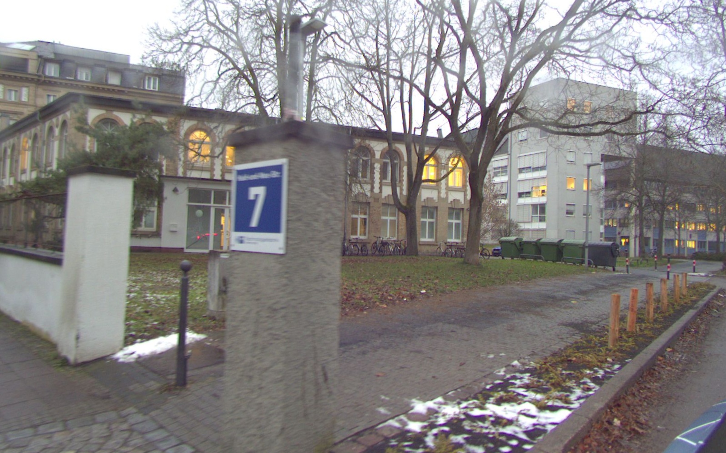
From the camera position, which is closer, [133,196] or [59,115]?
[133,196]

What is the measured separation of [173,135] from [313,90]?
2400 cm

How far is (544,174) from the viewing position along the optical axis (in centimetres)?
5625

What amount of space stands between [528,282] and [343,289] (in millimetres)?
5942

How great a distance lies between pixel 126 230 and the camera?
4.61 m

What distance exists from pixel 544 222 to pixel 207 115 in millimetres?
46566

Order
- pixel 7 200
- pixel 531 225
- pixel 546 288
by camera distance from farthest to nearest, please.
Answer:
pixel 531 225, pixel 546 288, pixel 7 200

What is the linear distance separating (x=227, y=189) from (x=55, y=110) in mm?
11052

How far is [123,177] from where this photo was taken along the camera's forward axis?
15.1ft

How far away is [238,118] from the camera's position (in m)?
25.4

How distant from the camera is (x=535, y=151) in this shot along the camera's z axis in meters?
57.6

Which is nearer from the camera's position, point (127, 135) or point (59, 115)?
point (127, 135)

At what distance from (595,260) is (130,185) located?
23.1 metres

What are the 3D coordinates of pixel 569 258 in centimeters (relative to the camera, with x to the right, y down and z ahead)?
(1094, 161, 2498)

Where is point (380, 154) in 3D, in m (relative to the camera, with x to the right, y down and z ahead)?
(1.11, -4.49, 29.06)

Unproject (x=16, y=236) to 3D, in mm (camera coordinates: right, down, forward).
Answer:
(-5467, 151, 6742)

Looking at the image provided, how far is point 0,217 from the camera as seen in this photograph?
7.50m

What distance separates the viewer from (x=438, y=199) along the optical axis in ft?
101

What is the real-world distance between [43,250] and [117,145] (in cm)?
1381

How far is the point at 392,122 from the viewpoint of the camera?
23254 mm

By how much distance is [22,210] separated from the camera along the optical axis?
6.59 meters

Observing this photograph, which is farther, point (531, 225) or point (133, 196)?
point (531, 225)

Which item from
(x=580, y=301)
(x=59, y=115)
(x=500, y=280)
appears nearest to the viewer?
(x=580, y=301)
